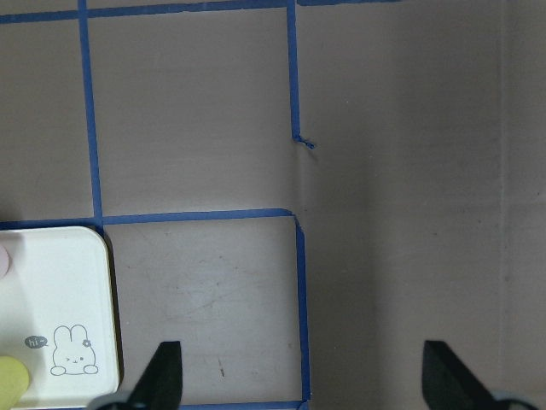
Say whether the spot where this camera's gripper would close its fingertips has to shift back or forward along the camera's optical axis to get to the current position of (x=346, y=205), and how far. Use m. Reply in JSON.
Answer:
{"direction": "forward", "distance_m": 0.308}

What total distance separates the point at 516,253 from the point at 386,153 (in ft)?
0.643

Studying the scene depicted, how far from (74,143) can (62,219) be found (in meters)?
0.092

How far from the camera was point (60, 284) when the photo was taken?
1.567ft

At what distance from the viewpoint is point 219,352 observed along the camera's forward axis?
0.484 m

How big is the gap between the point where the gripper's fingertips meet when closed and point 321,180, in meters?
0.321

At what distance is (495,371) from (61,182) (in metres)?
0.571

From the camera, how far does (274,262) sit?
0.474 metres

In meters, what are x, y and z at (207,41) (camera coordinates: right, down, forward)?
(-0.078, -0.190, 0.456)

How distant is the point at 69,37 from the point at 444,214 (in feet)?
1.591

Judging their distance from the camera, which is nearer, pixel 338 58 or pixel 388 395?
pixel 338 58

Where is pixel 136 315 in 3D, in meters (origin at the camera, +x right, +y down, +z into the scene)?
(-0.168, 0.132, 0.482)

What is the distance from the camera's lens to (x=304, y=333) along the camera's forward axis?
18.92 inches

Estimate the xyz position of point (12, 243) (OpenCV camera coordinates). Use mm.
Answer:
(-315, 45, 474)

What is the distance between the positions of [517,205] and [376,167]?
0.565 feet

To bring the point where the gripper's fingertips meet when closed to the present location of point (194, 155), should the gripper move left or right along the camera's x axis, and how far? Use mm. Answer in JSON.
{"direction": "left", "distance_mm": 107}

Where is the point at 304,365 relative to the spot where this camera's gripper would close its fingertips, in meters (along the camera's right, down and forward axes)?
(0.024, 0.136, 0.323)

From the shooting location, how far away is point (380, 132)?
1.512 feet

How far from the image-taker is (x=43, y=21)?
1.498 ft

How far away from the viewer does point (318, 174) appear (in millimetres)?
466

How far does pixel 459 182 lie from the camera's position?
464mm

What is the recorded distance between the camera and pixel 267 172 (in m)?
0.466

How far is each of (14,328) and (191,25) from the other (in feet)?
1.385
